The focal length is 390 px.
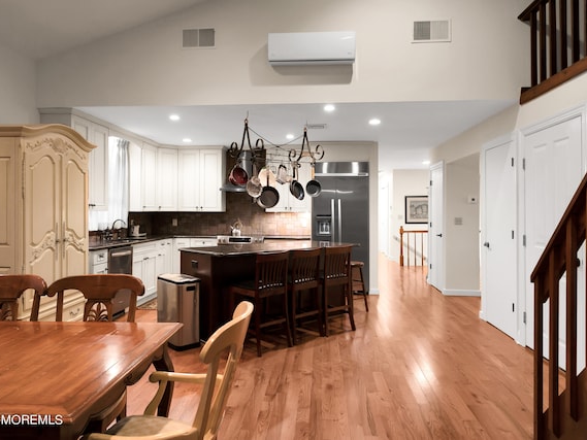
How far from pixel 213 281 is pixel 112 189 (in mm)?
2594

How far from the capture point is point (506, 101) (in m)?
4.11

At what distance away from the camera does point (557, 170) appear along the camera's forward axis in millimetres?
3408

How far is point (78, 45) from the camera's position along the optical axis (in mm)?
4322

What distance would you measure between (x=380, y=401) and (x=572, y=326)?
1421 millimetres

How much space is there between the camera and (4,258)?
3.14m

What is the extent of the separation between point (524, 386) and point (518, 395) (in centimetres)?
19

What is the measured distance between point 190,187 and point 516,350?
5380 millimetres

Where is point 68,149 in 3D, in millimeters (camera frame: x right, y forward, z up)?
(-2087, 3643, 651)

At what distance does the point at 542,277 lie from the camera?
6.68 ft

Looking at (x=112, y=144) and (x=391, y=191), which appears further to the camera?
(x=391, y=191)

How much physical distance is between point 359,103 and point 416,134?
6.26ft

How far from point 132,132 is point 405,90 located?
12.7 ft

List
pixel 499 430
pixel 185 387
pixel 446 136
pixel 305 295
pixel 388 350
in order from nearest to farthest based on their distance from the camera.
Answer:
1. pixel 499 430
2. pixel 185 387
3. pixel 388 350
4. pixel 305 295
5. pixel 446 136

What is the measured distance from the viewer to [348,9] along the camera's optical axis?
4236 mm

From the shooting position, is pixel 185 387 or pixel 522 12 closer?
pixel 185 387

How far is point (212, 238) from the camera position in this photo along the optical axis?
22.2 feet

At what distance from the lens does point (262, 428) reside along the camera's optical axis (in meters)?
2.40

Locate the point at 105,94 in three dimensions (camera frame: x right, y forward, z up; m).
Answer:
(-2.07, 4.32, 1.39)

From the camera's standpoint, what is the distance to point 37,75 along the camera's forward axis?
4349mm

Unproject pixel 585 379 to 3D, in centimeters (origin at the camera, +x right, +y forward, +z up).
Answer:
(125, 170, -68)

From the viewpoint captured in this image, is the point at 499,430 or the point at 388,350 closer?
the point at 499,430

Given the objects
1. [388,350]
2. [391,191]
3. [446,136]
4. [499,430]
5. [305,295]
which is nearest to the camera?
[499,430]
